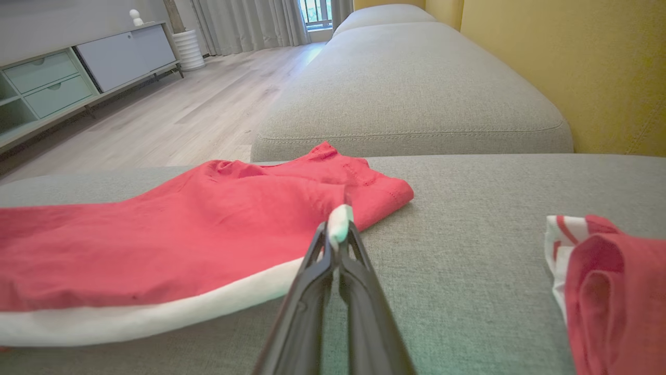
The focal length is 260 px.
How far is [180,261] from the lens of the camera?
13.8 cm

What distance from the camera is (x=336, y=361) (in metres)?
0.121

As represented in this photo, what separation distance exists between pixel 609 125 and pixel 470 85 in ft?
0.695

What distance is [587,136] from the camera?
385 millimetres

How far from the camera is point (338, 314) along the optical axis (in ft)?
0.449

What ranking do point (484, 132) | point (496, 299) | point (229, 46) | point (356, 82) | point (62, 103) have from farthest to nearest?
point (229, 46) → point (62, 103) → point (356, 82) → point (484, 132) → point (496, 299)

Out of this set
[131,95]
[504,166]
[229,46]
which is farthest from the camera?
[229,46]

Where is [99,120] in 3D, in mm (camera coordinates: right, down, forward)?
(-1728, -650, 1822)

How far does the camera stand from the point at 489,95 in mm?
420

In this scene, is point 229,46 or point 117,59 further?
point 229,46

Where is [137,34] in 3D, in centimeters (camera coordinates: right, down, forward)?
(-159.1, -140.5, 199.0)

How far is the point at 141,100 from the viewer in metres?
2.080

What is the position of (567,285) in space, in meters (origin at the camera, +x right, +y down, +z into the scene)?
(0.107, 0.035, 0.113)

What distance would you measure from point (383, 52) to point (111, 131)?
1816 mm

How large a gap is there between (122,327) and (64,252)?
0.241 feet

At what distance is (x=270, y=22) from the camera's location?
3.033 metres

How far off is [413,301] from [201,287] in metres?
0.111

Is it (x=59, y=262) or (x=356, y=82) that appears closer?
(x=59, y=262)

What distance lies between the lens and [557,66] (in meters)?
0.453

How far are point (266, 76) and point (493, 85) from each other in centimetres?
207.4

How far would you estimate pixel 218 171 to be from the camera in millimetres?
219

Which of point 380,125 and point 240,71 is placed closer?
point 380,125

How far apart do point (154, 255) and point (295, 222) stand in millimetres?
82
